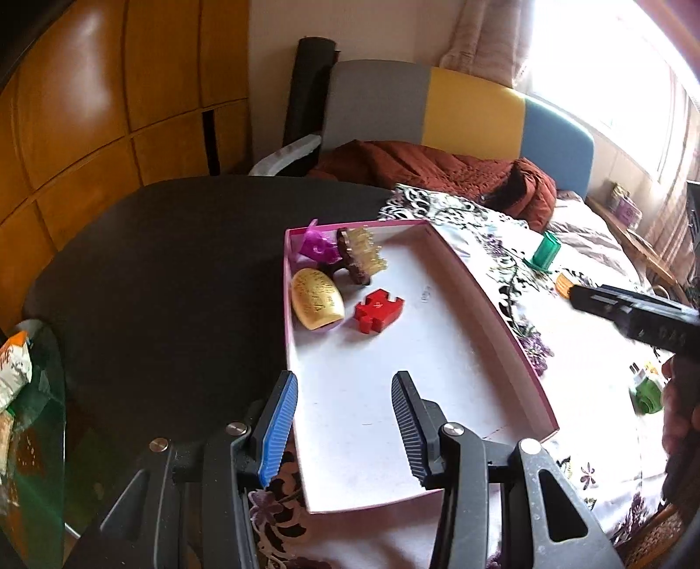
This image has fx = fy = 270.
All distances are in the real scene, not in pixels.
What's the straight distance from the spot at pixel (162, 494) over to the spot at pixel (485, 311)? Round it. Spell it out. Answer: twenty-seven centimetres
What's the straight distance from the spot at pixel (141, 236) over to the spot at pixel (421, 458)? Round it. Spell it out. Answer: fifty-one centimetres
What's the straight distance from the spot at pixel (272, 144) over to the spot at pixel (465, 351)? Round it. Spell it out. Answer: one hundred forty-two centimetres
How far from the camera would you say the spot at pixel (272, 144) is? Round it. Spell it out. Answer: one hundred twenty-one centimetres
Is the spot at pixel (162, 494) more distant from the camera than 2 centimetres? Answer yes or no. Answer: yes
What's the distance to the spot at pixel (498, 113) from the camera position? Round it. Spell it out. Answer: sixty-seven centimetres
The spot at pixel (421, 458) or the spot at pixel (465, 351), which one's closer? Answer: the spot at pixel (421, 458)
Work out how far the spot at pixel (141, 236) is from the camera's viewpoint. Round it. Spell it out. Answer: thirty-seven centimetres
